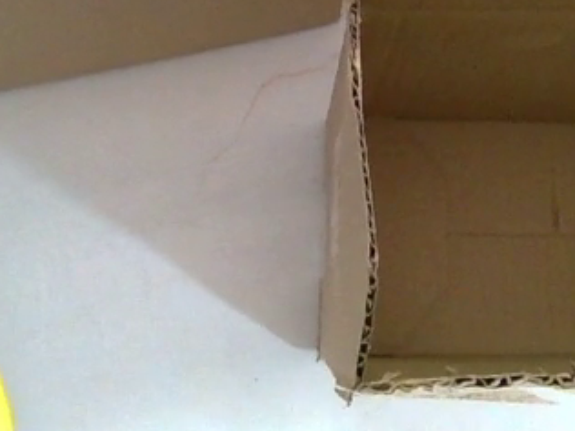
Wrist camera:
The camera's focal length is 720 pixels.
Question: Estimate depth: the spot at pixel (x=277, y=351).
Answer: 39.5 cm

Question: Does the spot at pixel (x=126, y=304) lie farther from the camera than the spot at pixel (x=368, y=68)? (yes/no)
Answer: yes

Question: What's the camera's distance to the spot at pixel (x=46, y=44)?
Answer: 36.7 cm

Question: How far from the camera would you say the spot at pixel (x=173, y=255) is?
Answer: 40.2 cm

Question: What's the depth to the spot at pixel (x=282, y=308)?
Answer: 39.8 cm

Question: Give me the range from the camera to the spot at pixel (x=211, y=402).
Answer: 39.1 cm

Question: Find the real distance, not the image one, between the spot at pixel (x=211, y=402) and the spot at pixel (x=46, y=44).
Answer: 20.3 cm

